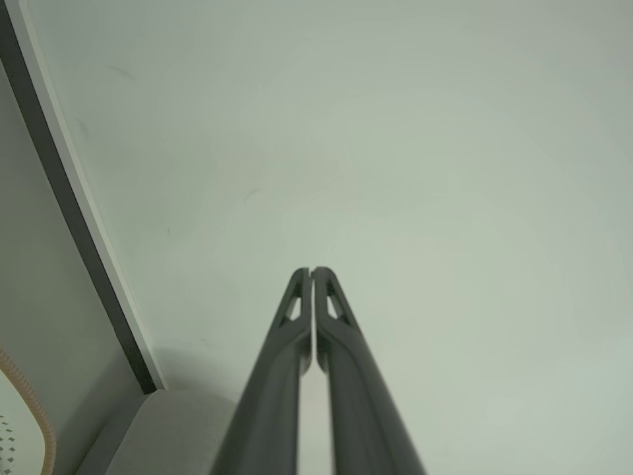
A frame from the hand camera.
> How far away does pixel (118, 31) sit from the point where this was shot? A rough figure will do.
47 centimeters
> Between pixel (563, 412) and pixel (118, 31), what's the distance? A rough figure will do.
130 centimeters
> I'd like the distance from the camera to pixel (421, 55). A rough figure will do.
49 centimeters
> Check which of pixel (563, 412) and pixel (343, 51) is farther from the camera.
pixel (563, 412)
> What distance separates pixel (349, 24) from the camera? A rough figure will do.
47 centimeters
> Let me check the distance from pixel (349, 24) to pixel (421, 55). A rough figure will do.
12 centimeters
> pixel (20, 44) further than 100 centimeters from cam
no
